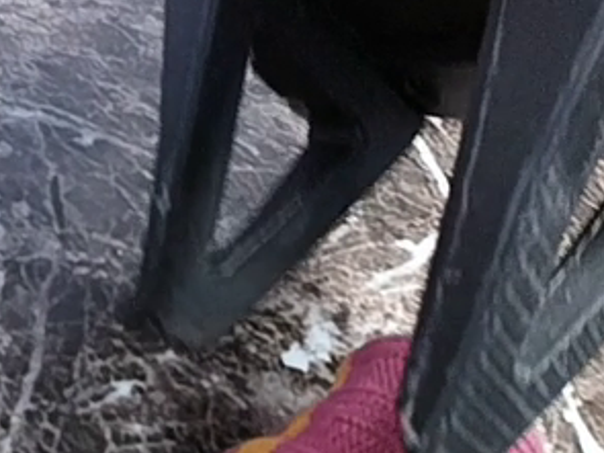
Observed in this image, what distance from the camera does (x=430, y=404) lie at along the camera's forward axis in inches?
2.99

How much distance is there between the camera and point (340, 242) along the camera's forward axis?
0.181 metres

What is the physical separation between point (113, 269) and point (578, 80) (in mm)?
108

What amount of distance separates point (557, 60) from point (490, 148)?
12 millimetres

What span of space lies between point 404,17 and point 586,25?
6.4cm

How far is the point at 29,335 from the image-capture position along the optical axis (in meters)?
0.129

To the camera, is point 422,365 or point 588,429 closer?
point 422,365

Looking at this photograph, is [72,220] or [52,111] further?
[52,111]

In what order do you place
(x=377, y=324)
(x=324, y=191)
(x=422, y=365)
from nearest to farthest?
1. (x=422, y=365)
2. (x=324, y=191)
3. (x=377, y=324)

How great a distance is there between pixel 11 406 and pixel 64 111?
8.9cm

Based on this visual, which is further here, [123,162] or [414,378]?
[123,162]

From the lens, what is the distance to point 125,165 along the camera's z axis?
172mm

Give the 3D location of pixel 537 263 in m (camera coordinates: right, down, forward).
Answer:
(0.027, 0.004, 0.077)

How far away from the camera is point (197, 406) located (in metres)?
0.133

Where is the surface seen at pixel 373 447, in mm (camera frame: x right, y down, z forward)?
(11, 30, 95)

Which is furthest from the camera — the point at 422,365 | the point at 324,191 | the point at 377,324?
the point at 377,324

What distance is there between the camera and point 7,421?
11.6 centimetres

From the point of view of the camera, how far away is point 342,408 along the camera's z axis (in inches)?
3.93

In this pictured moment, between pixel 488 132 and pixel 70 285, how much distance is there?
9.8cm

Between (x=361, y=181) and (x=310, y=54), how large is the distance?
2.7cm

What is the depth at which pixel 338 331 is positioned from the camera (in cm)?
16.1

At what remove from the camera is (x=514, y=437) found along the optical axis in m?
0.085

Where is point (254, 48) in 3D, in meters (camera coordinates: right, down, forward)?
(-0.008, -0.033, 0.128)
